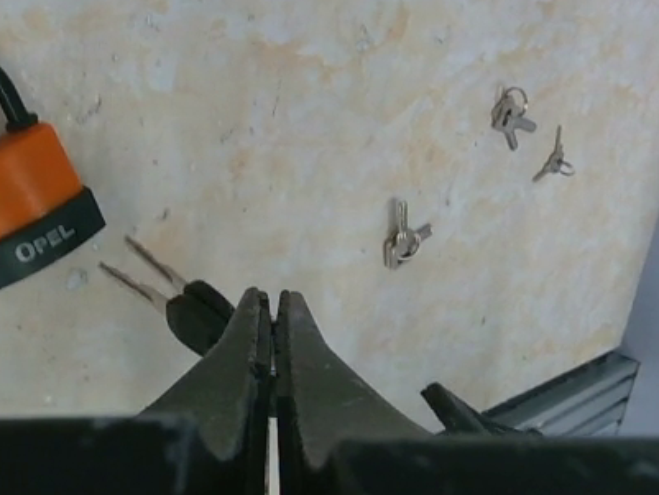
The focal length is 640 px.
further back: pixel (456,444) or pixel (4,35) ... Pixel (4,35)
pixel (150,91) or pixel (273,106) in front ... Pixel (150,91)
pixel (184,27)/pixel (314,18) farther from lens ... Pixel (314,18)
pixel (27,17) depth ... 0.199 m
